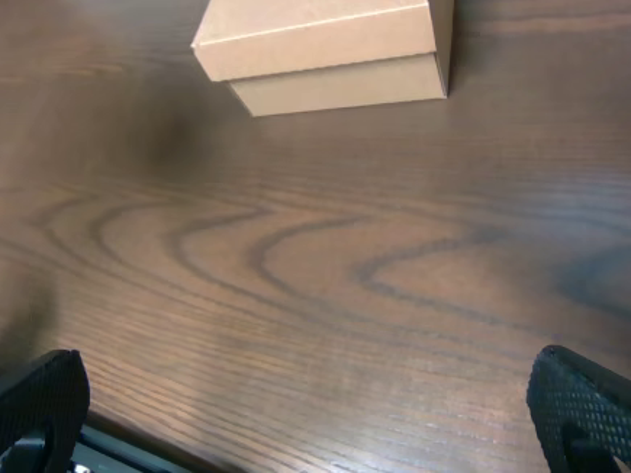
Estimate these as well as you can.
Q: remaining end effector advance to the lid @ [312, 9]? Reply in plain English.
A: In the gripper's forward direction, the gap from the tips to the lid @ [312, 9] measures 31.1 centimetres.
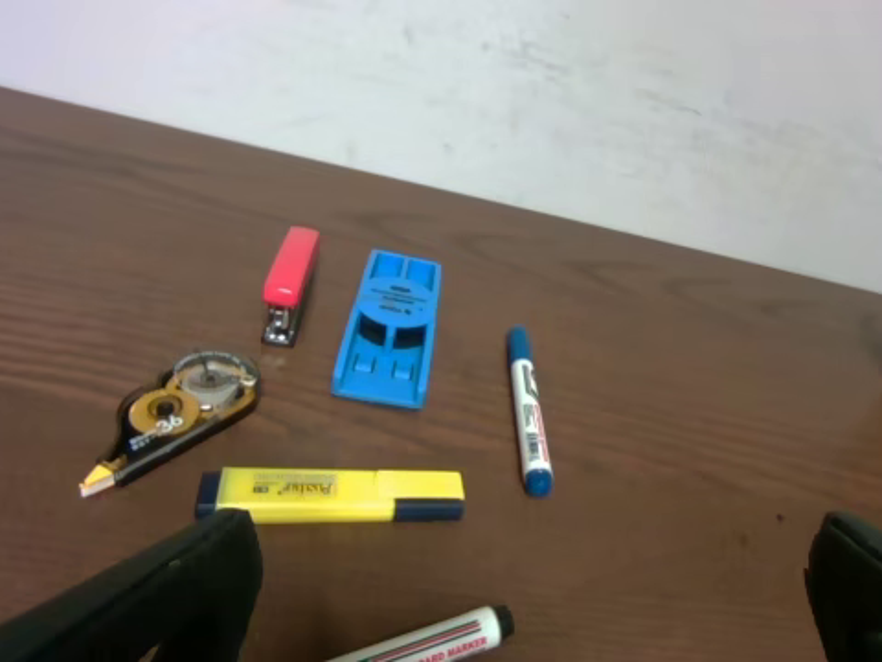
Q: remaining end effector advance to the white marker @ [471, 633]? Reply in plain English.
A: In the gripper's forward direction, the gap from the tips to the white marker @ [471, 633] measures 8.8 centimetres.
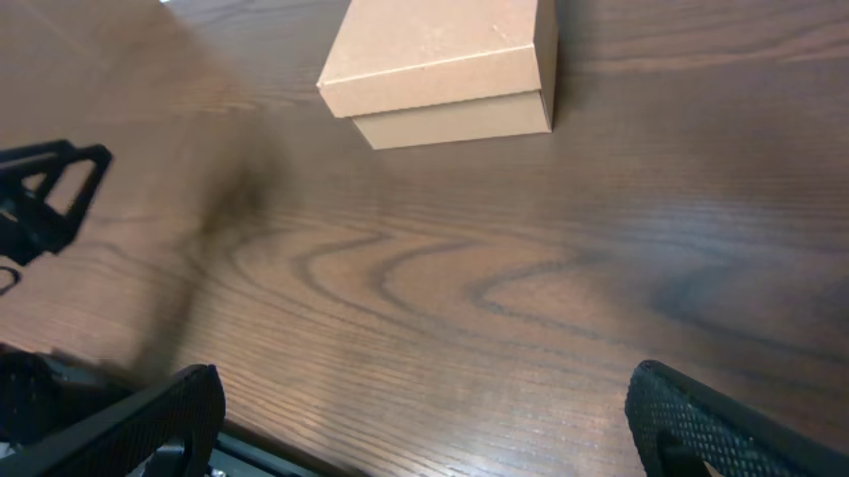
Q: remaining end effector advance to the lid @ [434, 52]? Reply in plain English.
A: In the gripper's forward direction, the gap from the tips to the lid @ [434, 52] measures 30.5 centimetres.
